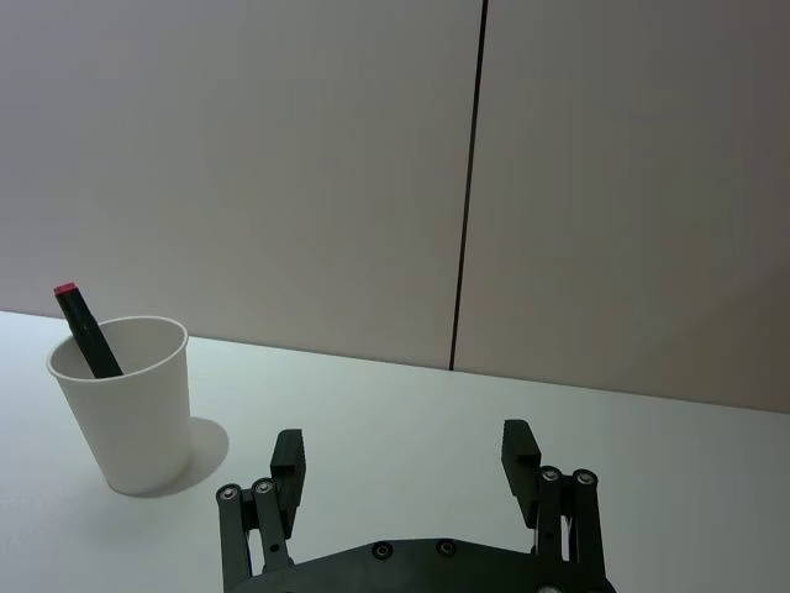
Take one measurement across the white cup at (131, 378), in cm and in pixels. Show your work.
Real size ≈ 12.8 cm
Endpoints: (102, 323), (180, 470)
Apparent size = √((180 − 102)² + (470 − 323)²) = 166 px
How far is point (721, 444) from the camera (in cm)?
43.7
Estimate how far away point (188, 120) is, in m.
0.465
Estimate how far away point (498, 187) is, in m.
0.439
